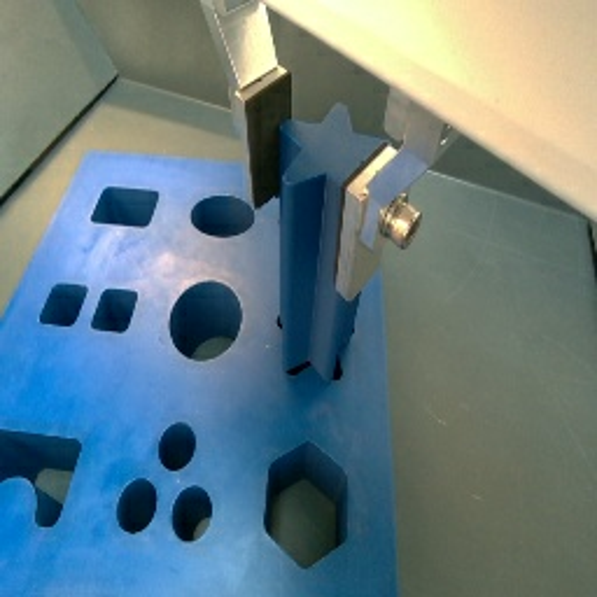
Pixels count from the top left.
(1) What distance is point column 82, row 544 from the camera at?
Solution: That's 16.3cm.
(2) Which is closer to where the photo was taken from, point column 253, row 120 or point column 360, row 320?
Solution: That would be point column 253, row 120.
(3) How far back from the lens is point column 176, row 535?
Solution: Approximately 16.6cm.
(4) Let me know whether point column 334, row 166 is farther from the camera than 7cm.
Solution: Yes
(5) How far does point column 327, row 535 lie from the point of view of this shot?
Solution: 21.2cm or so.
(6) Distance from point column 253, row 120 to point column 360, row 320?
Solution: The distance is about 12.1cm.
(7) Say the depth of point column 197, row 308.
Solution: Estimated at 24.2cm.
